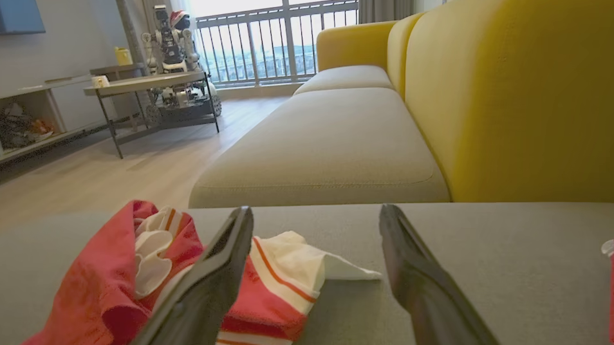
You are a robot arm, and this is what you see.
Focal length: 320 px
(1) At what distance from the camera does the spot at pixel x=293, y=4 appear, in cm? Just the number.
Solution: 304.6
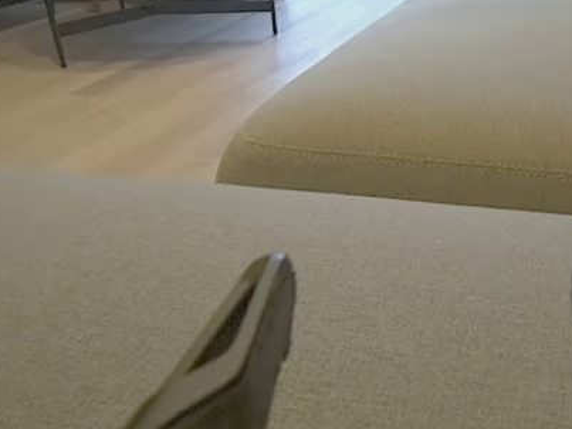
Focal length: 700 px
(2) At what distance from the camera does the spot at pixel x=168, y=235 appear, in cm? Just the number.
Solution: 44.8
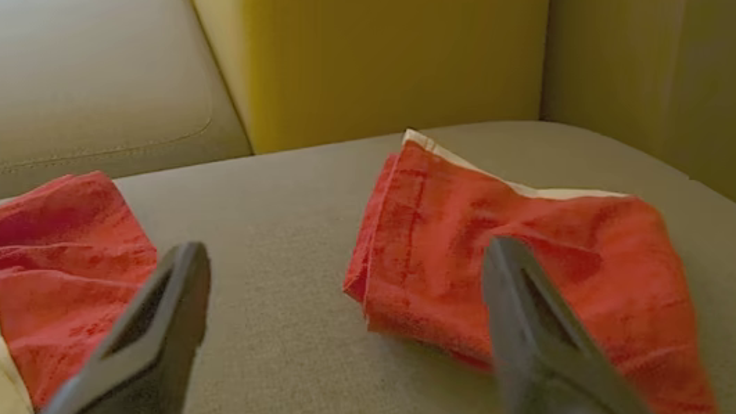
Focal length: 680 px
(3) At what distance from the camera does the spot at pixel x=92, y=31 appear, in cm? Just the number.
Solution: 93.2
